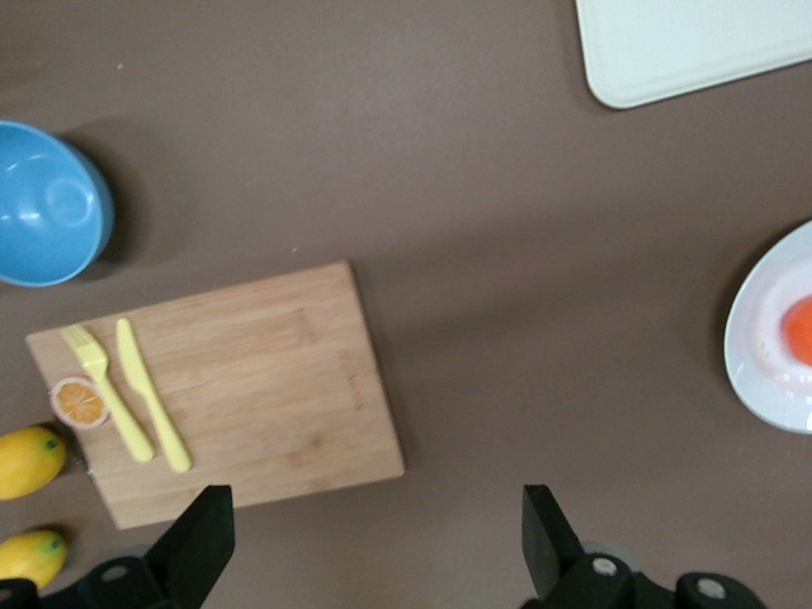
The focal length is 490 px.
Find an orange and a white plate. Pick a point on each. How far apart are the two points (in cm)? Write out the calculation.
Orange: at (78, 402), depth ≈ 49.5 cm
White plate: at (770, 381), depth ≈ 49.1 cm
Difference in the image plane ≈ 70.1 cm
Depth difference = 49.5 - 49.1 = 0.4 cm
Distance = √(difference in the image plane² + depth difference²) = √(70.1² + 0.4²) = 70.1 cm
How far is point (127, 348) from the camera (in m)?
0.48
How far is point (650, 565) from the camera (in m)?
0.57
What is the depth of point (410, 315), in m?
0.49
